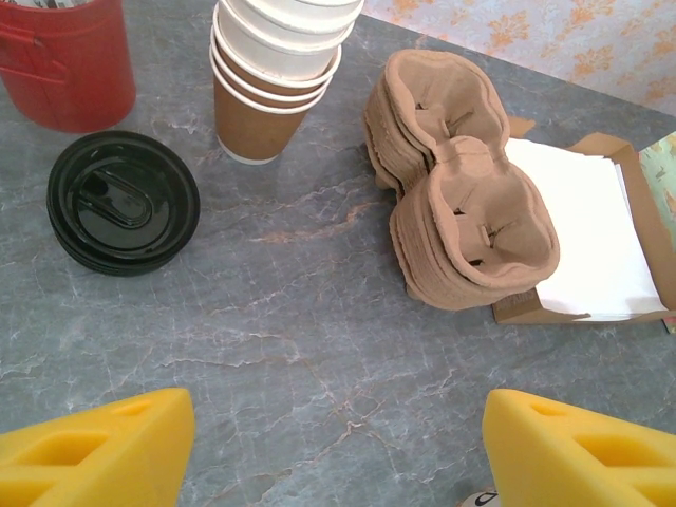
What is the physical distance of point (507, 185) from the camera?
33.5 cm

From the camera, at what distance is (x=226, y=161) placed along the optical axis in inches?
14.39

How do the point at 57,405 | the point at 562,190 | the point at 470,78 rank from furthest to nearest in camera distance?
the point at 562,190 > the point at 470,78 > the point at 57,405

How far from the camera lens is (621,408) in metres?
0.416

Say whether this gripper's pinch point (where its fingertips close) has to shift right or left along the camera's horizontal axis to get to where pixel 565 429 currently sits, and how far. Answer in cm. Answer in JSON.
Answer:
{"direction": "right", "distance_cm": 3.9}

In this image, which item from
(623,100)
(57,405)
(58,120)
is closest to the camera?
(57,405)

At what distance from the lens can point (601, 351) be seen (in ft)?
1.428

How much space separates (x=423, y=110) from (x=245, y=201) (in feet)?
0.592

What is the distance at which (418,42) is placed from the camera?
51.6 cm

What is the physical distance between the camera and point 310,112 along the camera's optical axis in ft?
1.370

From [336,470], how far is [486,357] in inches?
6.80

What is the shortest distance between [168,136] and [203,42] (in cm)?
11.7

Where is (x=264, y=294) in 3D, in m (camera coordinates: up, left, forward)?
(-0.032, 0.055, 0.334)

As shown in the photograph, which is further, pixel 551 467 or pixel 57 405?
pixel 57 405

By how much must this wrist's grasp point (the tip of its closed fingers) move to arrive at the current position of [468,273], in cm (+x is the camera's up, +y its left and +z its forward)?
(2.2, -9.0, 18.4)

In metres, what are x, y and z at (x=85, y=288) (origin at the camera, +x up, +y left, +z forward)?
(-0.024, 0.175, 0.292)

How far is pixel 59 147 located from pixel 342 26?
9.38 inches

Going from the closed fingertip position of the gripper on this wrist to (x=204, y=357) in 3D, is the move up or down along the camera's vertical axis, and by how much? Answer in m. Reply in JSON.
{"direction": "down", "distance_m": 0.041}

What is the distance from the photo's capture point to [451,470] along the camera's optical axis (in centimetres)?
33.4

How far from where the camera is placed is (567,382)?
1.330 ft

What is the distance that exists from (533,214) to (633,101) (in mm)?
493

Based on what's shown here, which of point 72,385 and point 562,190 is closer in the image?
point 72,385

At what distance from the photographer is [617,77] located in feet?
1.963

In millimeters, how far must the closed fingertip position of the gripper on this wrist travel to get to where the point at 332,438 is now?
242

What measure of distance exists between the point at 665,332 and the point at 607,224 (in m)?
0.148

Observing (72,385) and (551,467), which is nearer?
(551,467)

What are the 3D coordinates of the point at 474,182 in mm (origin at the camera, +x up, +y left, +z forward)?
(56, -110, 322)
